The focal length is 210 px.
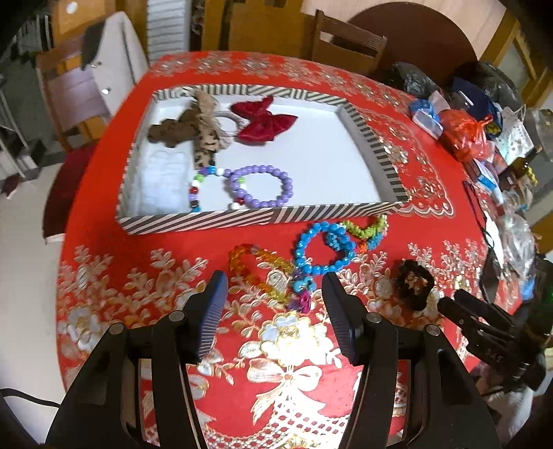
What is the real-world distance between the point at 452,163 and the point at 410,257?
43.8 centimetres

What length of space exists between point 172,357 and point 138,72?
2.884 ft

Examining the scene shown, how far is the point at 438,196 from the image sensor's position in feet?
1.074

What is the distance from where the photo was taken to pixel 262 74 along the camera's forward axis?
385 millimetres

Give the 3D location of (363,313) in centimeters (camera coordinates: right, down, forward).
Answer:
(3.8, 3.7, 8.0)

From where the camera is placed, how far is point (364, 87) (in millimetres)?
486

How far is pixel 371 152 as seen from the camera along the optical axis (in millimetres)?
293

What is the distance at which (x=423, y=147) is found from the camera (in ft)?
1.326

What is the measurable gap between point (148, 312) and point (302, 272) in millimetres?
152

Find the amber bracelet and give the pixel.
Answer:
[258,268]

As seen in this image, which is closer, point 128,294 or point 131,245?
point 128,294

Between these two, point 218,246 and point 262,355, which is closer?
point 262,355

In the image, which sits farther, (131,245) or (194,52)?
(194,52)

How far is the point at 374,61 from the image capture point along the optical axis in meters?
0.749

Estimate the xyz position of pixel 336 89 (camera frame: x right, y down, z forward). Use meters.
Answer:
(0.149, -0.326, 0.421)

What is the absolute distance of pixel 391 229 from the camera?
258 millimetres

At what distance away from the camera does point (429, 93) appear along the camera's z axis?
659 mm

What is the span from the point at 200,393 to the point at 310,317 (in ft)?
0.418
